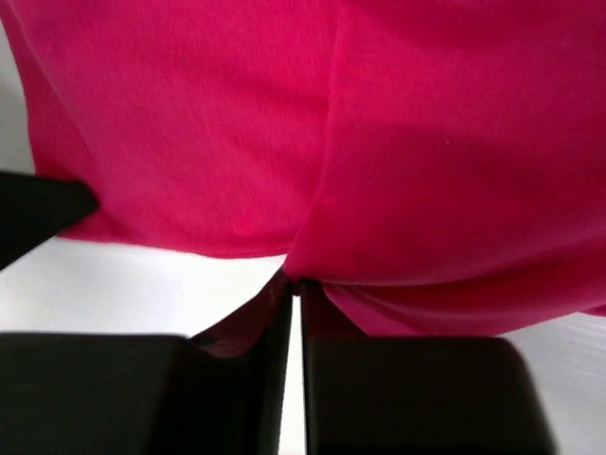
distance camera the spot at pixel (466, 138)
Options: 104 mm | 56 mm | 194 mm
104 mm
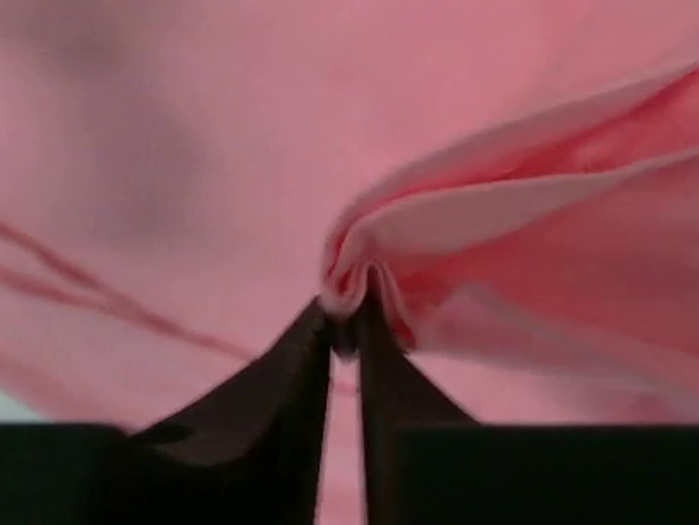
distance camera the spot at pixel (192, 298)
Options: 464 mm | 267 mm | 154 mm
267 mm
